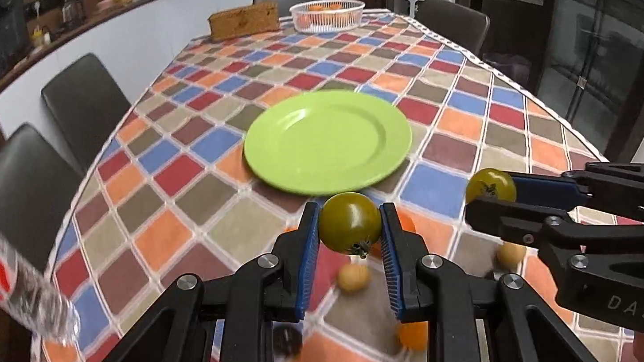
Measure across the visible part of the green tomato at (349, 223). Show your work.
True size ≈ 2.6 cm
Opposite edges: (344, 254), (356, 192)
Size in the image = √((356 − 344)² + (254 − 192)²) = 63 px
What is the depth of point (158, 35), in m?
1.373
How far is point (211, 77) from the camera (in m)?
0.578
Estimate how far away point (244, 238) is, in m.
0.245
